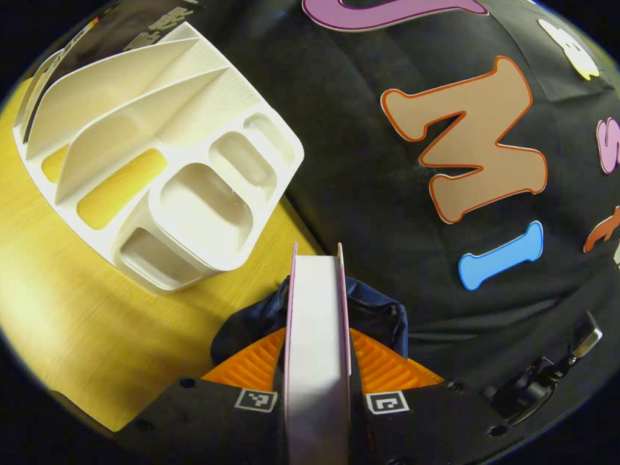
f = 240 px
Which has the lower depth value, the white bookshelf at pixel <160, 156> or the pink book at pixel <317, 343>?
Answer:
pink book
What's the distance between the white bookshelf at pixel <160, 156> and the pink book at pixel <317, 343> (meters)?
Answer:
0.373
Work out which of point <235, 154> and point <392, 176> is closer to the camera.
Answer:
point <235, 154>
